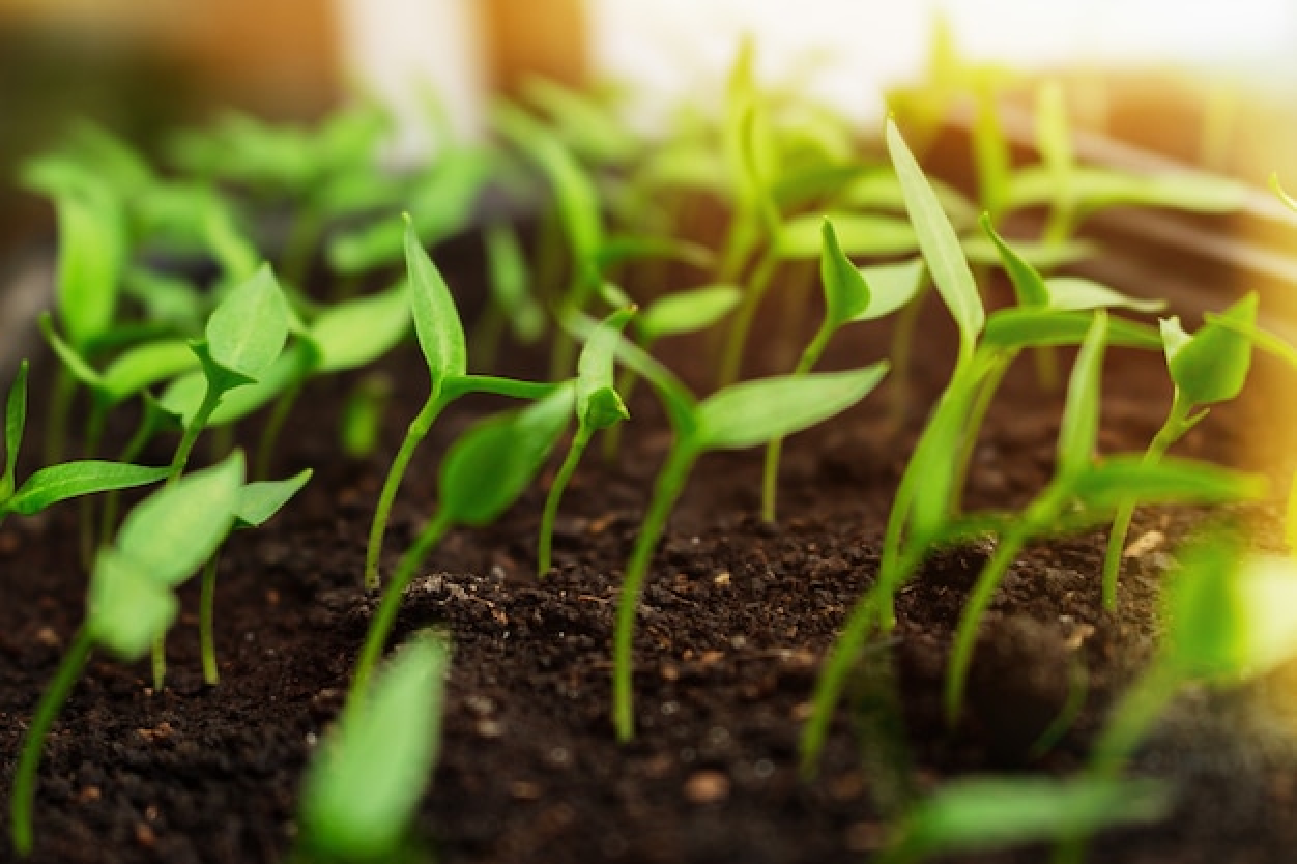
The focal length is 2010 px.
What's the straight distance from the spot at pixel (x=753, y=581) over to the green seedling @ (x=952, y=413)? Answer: It's about 6.0 centimetres.
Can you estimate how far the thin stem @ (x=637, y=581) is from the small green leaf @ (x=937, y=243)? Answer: Around 5.7 centimetres, point to point.
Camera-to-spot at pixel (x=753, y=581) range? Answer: About 28.6 centimetres from the camera.
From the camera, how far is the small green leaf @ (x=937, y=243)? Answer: Roughly 25.3 centimetres.
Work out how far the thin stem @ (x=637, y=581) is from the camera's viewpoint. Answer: Estimated at 24.8 centimetres.
